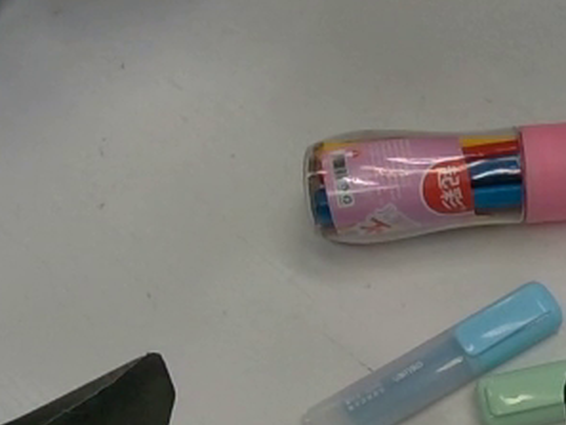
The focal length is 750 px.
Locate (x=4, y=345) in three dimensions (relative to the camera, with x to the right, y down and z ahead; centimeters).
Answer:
(-13.3, 6.5, 37.8)

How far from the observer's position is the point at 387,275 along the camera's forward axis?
338 mm

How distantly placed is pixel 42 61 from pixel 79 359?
19.0 centimetres

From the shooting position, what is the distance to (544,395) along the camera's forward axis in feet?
0.907

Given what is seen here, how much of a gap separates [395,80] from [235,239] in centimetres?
11.6

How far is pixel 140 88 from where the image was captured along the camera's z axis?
43.5cm

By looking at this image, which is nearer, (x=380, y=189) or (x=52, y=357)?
(x=380, y=189)

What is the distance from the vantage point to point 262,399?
32.6 cm

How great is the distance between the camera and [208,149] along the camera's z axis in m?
0.402

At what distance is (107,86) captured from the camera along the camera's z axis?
443 mm

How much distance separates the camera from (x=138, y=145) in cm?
41.6

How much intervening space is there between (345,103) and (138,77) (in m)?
0.123

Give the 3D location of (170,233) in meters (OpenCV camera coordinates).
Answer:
(-0.054, 0.011, 0.383)

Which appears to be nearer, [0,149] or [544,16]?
[544,16]

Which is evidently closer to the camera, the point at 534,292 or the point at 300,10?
the point at 534,292

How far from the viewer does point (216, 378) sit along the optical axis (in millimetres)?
338

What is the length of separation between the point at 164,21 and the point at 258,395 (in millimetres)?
233

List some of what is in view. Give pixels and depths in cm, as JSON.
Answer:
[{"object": "pink-capped pen tube", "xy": [456, 183], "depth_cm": 30.9}, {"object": "blue highlighter", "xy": [431, 370], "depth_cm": 30.0}]
